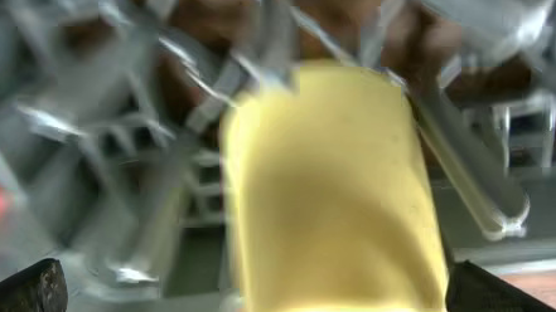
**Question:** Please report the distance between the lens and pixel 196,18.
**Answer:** 170 mm

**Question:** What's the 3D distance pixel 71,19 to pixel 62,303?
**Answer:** 125 mm

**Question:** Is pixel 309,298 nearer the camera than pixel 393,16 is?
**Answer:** yes

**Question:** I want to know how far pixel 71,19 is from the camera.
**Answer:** 168 mm

